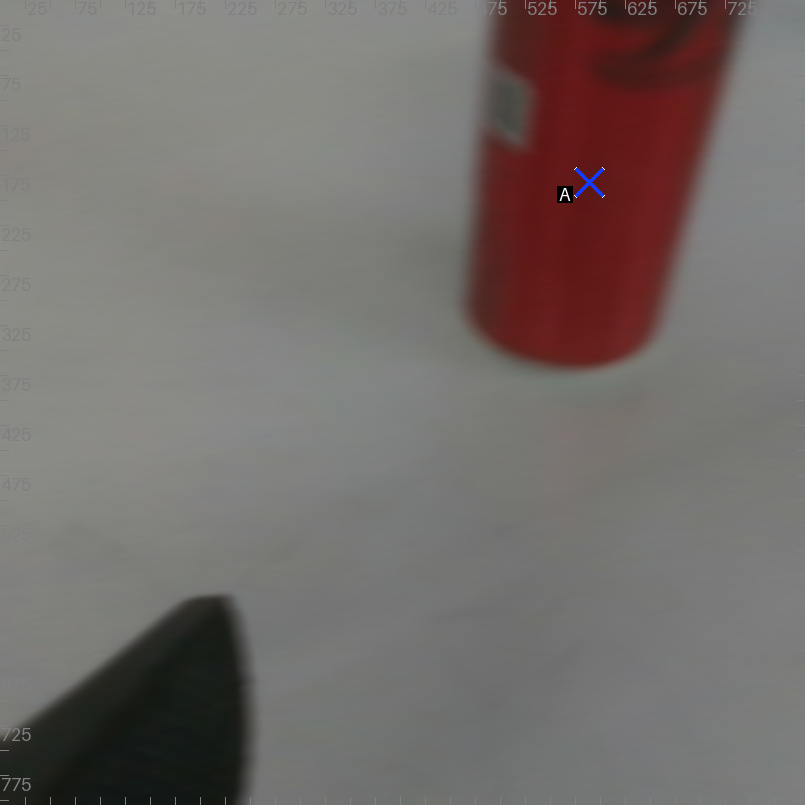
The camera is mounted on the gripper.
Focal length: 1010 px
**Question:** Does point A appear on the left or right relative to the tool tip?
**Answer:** Right for point A.

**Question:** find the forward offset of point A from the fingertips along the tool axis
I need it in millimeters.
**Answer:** Approximately 135 mm.

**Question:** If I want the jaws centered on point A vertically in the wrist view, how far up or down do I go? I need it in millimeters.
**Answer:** Jog 36 mm up.

